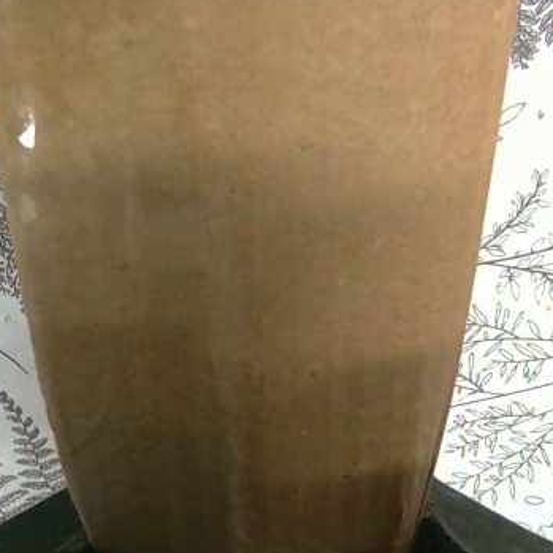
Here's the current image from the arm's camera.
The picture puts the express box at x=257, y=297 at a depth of 80 mm.
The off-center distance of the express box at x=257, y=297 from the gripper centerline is 1 mm to the left.
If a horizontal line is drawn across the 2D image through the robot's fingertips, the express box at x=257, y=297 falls above it.
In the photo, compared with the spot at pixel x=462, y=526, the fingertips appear higher.
